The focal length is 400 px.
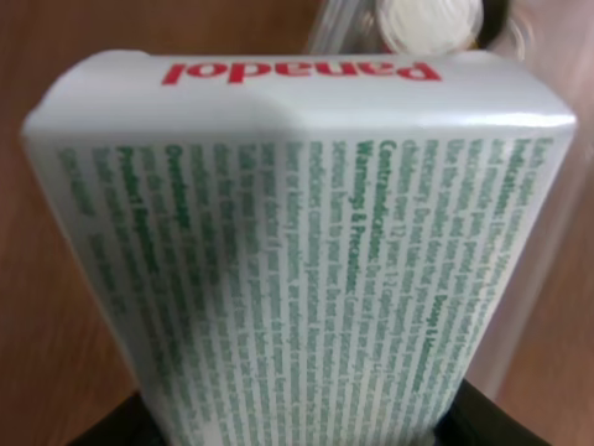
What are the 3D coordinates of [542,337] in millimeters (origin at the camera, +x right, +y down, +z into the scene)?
(169, 79, 268)

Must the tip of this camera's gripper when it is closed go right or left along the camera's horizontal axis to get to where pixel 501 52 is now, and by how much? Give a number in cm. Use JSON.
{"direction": "right", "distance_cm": 13.8}

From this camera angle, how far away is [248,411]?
0.214ft

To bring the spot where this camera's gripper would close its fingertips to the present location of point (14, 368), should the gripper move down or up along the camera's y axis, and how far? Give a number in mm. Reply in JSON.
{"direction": "down", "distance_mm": 78}

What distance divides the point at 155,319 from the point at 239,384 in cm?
1.7

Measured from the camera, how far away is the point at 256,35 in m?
0.287

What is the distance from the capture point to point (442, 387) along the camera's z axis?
6.4 cm

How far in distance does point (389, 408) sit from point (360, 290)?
1.14 inches

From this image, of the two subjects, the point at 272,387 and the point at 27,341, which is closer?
the point at 272,387

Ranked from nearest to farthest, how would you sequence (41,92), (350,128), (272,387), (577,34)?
(350,128) < (272,387) < (577,34) < (41,92)

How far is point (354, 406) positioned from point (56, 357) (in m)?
0.318

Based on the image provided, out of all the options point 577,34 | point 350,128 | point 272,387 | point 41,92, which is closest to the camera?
point 350,128

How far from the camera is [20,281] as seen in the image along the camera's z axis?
310 millimetres

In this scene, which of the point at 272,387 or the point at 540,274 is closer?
the point at 272,387

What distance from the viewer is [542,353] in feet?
0.881

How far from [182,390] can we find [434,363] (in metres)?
0.039

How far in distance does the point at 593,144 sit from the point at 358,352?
29.0cm

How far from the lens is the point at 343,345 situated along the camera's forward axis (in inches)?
2.20

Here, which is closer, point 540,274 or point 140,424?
point 140,424

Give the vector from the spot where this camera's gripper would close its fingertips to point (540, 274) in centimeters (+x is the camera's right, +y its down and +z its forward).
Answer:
(16.4, 0.1, 17.3)

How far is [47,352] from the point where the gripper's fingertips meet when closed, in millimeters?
294

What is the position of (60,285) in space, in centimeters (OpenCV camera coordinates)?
(-17.9, 4.7, 30.7)

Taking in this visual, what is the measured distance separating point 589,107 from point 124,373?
0.380 meters

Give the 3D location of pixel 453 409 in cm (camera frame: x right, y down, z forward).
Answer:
(2.6, 3.1, 6.5)

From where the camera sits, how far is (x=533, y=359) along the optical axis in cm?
26.9

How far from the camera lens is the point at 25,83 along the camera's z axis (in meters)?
0.307

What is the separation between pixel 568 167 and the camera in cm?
26.5
